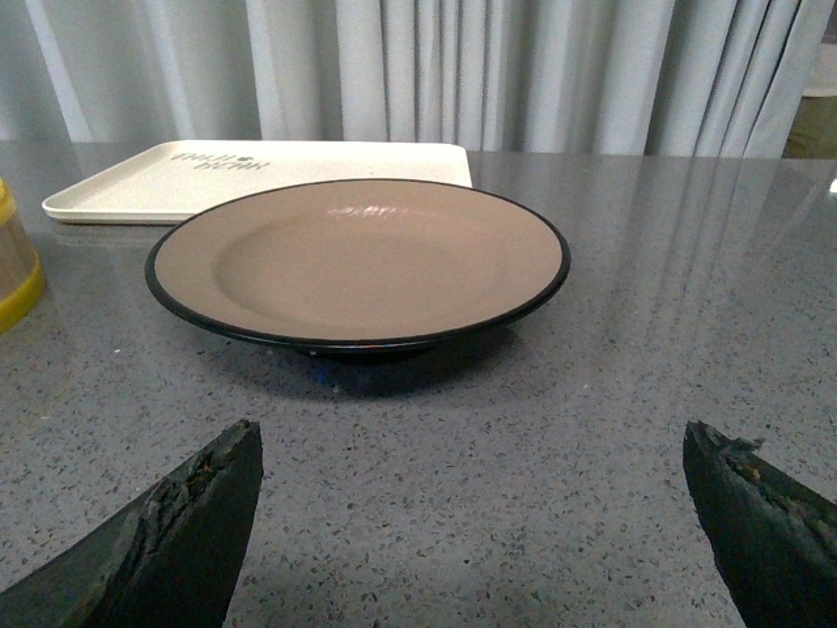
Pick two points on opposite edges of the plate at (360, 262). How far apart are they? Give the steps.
Real size ≈ 20.8 cm
Opposite edges: (145, 268), (569, 268)
Size in pixels = 569 - 145 = 424 px
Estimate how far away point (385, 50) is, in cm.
63.4
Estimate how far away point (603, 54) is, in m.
0.64
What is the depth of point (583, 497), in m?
0.19
